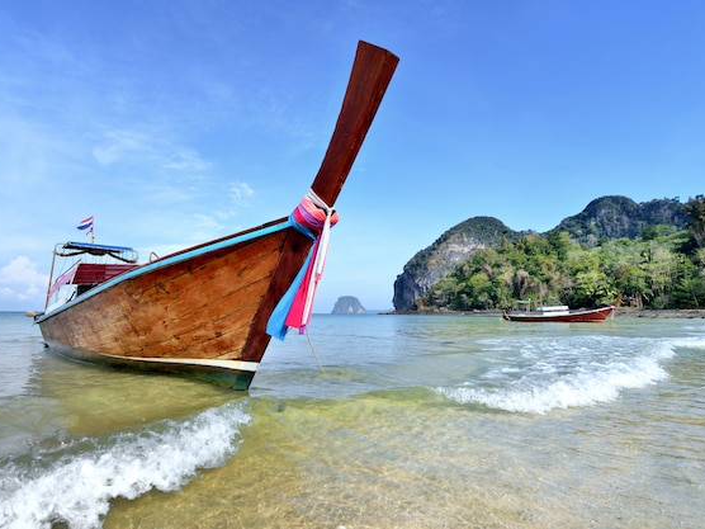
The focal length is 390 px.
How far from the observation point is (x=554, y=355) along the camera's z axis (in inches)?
426

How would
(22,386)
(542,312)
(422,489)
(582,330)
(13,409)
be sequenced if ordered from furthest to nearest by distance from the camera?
1. (542,312)
2. (582,330)
3. (22,386)
4. (13,409)
5. (422,489)

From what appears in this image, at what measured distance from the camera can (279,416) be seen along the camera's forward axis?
442 centimetres

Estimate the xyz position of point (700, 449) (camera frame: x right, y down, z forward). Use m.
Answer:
(2.98, 1.59, 3.47)

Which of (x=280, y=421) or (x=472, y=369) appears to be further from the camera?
(x=472, y=369)

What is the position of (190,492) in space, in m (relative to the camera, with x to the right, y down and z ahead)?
(-1.07, 1.51, 2.53)

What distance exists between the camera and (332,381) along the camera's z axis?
7111 millimetres

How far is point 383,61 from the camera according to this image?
3385 mm

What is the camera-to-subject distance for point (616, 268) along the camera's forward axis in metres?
65.9

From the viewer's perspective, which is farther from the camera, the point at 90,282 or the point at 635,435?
the point at 90,282

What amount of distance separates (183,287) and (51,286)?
9081 mm

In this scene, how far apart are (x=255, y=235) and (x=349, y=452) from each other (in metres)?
2.75

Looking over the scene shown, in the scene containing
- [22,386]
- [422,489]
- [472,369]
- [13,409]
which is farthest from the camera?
[472,369]

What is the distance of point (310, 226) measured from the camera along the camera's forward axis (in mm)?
4538

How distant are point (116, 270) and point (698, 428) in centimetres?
1170

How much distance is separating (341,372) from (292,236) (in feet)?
14.2

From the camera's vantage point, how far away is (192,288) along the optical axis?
17.5 feet

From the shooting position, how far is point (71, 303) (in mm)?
7578

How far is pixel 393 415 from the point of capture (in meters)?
4.59

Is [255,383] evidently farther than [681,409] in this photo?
Yes

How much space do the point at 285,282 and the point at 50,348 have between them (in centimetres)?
1043

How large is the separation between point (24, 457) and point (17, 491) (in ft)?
2.62

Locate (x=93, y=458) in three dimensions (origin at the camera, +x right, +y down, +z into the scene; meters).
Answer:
(-1.98, 1.48, 2.90)
